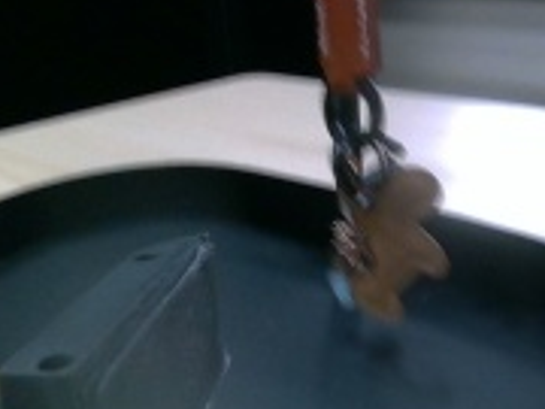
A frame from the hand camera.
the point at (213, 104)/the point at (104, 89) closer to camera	The point at (213, 104).
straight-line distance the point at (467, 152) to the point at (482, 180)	6 cm.
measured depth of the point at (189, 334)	9 cm.
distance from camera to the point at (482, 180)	39 cm.
